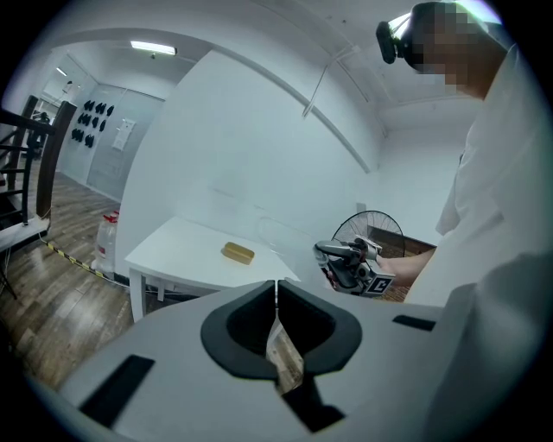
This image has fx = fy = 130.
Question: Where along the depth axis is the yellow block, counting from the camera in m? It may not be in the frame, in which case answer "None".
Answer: Roughly 0.637 m

